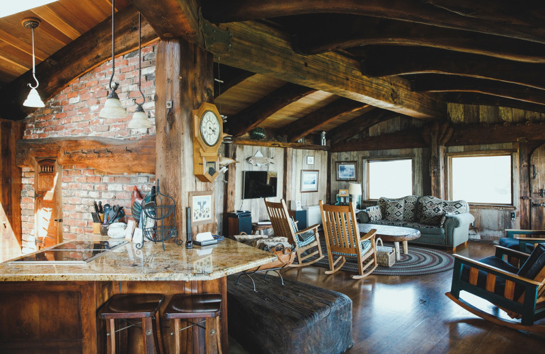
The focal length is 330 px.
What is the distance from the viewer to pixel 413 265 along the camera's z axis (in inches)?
192

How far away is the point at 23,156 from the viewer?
4020 millimetres

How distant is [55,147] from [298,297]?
304 cm

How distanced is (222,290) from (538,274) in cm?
255

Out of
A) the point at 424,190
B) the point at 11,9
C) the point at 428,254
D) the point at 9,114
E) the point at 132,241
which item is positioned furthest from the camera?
the point at 424,190

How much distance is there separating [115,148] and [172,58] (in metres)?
1.04

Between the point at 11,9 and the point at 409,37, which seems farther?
the point at 409,37

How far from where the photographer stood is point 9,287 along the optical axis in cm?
204

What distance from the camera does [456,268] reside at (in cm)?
331

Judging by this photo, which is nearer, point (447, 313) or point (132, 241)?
point (132, 241)

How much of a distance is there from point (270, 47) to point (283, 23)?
0.34 m

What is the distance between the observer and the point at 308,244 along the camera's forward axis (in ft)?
16.1

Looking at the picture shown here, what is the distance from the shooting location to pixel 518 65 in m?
3.53

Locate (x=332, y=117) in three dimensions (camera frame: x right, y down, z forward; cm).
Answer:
(123, -123, 685)

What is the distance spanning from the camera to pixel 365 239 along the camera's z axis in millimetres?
4328

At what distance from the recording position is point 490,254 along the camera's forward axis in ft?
17.8

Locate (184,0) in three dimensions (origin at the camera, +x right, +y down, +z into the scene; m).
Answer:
(-0.57, -1.16, 2.17)

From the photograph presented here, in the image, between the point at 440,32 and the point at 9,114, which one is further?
the point at 9,114

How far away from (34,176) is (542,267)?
5.31 m

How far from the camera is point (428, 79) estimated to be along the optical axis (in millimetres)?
5363

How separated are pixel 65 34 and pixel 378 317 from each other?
13.8ft

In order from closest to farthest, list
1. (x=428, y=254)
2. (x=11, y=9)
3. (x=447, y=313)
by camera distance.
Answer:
(x=11, y=9), (x=447, y=313), (x=428, y=254)

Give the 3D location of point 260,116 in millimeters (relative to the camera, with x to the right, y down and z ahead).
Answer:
(-213, -1089, 5934)
